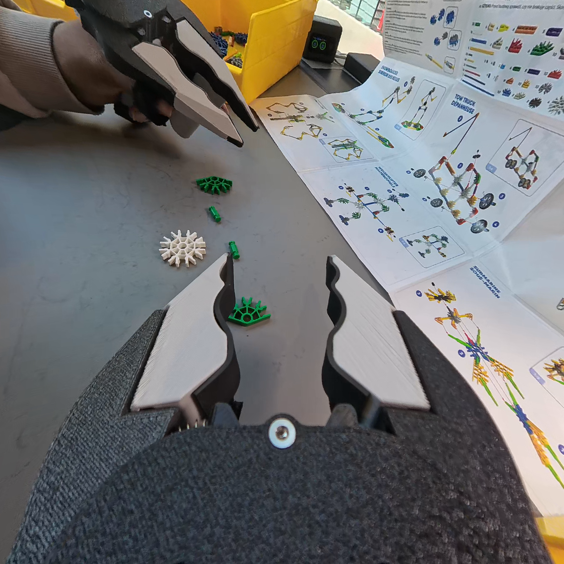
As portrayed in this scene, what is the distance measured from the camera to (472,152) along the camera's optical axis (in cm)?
29.3

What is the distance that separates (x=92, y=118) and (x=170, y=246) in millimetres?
223

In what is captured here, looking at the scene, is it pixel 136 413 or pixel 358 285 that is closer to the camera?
pixel 136 413

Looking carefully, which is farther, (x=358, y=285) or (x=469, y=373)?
(x=469, y=373)

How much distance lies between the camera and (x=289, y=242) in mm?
240

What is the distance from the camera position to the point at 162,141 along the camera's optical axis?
28.4 cm

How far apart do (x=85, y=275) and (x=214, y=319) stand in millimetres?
160

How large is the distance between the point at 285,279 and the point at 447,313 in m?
0.162

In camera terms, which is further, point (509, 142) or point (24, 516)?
point (509, 142)

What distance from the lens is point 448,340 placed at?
21.4 cm

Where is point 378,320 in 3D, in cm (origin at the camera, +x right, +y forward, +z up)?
(3.6, 8.8, -1.4)

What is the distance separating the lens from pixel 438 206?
315 mm

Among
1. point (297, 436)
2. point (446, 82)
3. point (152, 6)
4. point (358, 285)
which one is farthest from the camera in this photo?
point (446, 82)

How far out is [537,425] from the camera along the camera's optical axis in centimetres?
18.8

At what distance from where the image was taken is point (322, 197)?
28.6cm

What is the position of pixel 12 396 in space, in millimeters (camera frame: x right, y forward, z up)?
(-157, 138, -67)

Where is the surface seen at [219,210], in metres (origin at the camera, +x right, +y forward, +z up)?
(-0.064, 0.245, 0.074)

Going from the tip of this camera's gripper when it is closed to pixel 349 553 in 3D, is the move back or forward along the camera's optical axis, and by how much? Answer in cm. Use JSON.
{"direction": "back", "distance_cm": 11.5}

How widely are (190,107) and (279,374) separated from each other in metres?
0.235

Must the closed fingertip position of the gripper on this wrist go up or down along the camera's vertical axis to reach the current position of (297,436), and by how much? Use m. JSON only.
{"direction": "down", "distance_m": 0.048}

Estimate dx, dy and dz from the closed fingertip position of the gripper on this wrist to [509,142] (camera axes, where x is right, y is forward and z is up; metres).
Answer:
(0.246, 0.103, 0.137)

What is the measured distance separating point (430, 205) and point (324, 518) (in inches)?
14.36

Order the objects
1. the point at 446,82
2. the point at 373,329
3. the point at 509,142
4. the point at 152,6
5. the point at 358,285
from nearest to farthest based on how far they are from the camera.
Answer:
the point at 373,329
the point at 358,285
the point at 152,6
the point at 509,142
the point at 446,82

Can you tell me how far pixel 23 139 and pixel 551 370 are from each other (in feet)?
1.834

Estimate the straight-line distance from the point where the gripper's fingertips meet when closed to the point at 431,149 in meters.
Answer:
0.336

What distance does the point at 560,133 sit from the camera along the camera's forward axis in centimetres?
21.6

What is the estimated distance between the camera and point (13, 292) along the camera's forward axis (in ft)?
0.549
